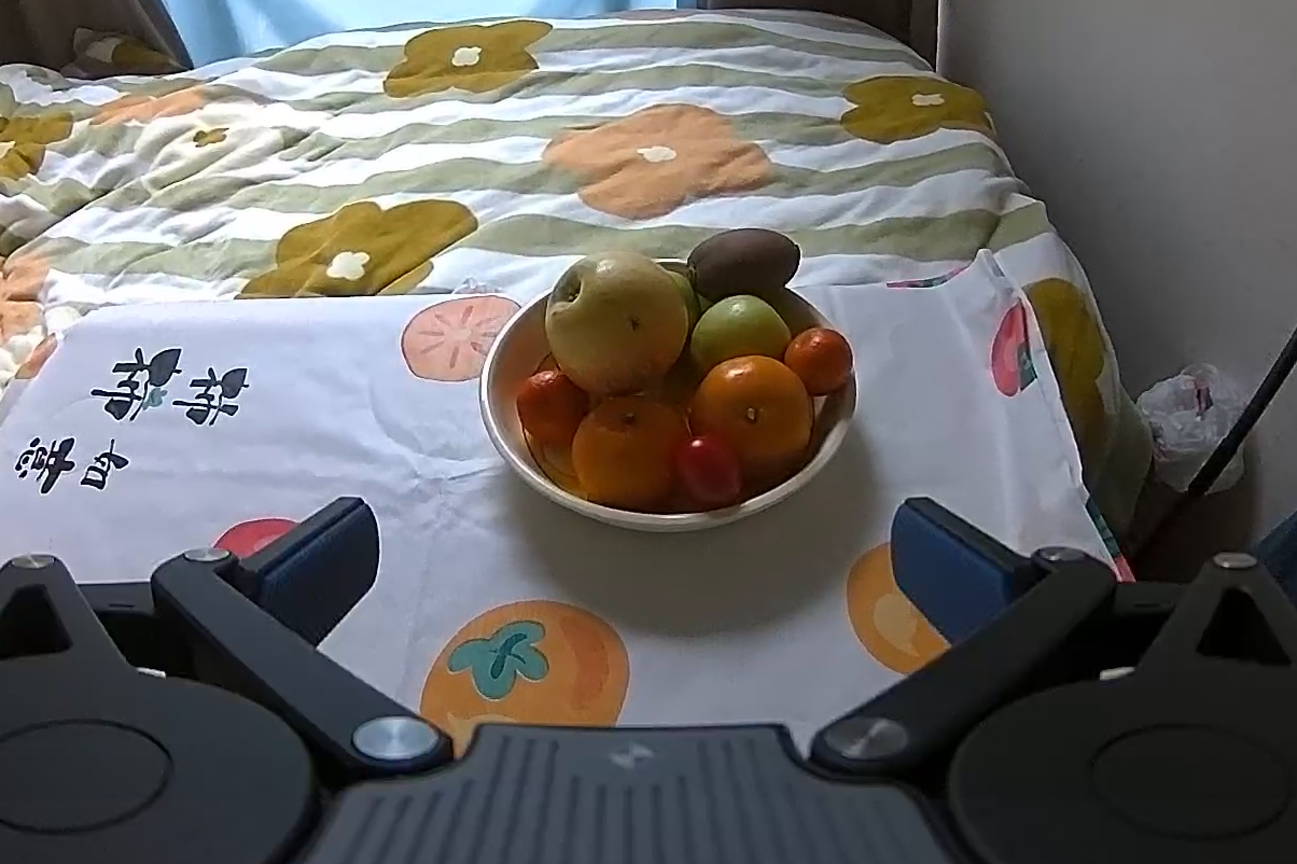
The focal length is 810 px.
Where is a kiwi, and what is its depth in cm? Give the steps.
Position in the image: (752, 258)
Edge pixels: (689, 270), (800, 255)
Span in pixels = √((800 − 689)² + (270 − 255)²) = 112 px
True span ≈ 6.6 cm
Depth = focal length × true span / span in pixels = 810 × 6.6 / 112 = 47.7 cm
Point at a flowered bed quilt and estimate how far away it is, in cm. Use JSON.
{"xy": [470, 156], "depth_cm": 105.5}
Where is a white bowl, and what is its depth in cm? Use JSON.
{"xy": [518, 350], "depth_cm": 46.6}
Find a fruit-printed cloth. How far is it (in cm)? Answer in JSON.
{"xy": [171, 428], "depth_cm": 45.6}
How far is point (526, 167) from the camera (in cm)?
103.1
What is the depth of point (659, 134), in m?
1.085
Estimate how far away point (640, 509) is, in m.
0.381
